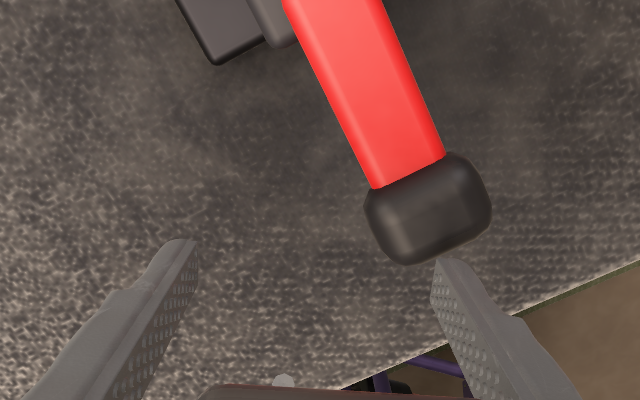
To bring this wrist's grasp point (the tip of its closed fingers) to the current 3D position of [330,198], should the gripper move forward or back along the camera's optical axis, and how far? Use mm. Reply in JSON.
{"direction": "forward", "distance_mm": 133}

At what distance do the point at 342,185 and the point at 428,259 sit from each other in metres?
0.127

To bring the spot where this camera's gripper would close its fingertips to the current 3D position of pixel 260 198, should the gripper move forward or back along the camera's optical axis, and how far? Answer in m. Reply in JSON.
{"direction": "forward", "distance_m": 0.132}

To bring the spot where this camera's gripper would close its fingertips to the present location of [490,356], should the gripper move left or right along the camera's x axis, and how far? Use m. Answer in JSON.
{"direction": "right", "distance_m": 0.042}

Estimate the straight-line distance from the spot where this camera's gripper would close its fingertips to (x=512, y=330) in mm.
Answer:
67

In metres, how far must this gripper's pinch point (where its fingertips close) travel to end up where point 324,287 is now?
0.157

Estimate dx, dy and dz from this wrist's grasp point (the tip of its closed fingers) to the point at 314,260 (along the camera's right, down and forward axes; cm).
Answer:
(-0.2, 1.5, 14.7)

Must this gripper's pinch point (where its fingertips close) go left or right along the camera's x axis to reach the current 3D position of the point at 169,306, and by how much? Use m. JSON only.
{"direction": "left", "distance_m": 0.040}

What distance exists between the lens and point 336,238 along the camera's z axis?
309 millimetres

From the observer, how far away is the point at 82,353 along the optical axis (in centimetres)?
10.0

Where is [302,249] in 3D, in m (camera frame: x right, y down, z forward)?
(-0.011, 0.032, 0.311)

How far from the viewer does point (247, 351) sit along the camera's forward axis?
1.097ft

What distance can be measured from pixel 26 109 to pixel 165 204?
94mm

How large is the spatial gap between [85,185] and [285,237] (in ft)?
0.412

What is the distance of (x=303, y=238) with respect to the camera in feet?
1.011

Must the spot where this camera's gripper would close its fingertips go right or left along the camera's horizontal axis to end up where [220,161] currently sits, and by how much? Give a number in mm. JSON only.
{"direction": "left", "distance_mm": 59}

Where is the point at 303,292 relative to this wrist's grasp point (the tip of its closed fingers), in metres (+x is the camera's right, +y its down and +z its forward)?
(-0.010, 0.037, 0.154)

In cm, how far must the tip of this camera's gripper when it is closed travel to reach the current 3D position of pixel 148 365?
6.7

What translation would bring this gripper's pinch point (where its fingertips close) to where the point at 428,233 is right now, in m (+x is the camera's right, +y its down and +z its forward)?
(0.039, -0.013, 0.002)

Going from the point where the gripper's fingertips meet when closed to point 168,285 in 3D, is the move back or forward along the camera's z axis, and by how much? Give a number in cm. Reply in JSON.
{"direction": "back", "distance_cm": 3.6}
